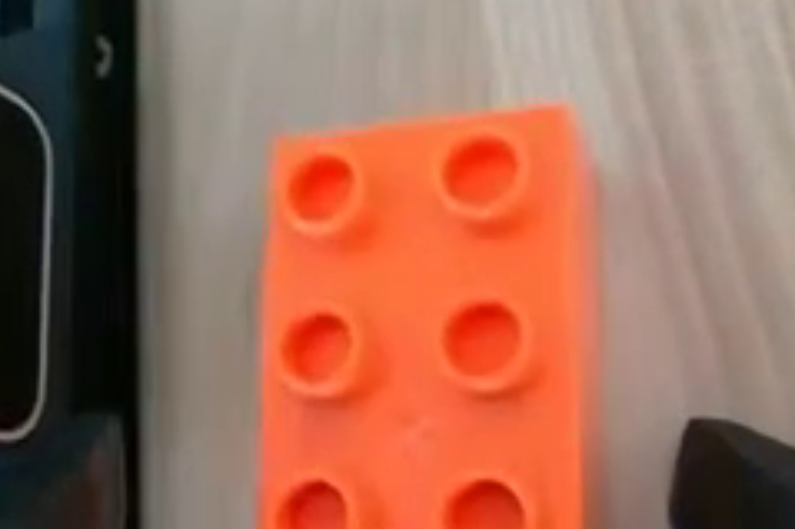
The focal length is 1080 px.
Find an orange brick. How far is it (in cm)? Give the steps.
Pixel: (430, 247)
Opposite edges: (262, 460), (585, 462)
Apparent size = √((585 − 262)² + (462 − 460)²) = 323 px
Actual size ≈ 3.1 cm
Distance from the camera = focal length × actual size ÷ apparent size = 1080 × 3.1 ÷ 323 = 10.4 cm
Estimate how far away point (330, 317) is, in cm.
10.6
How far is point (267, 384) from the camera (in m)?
0.107
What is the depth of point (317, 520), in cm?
10.3
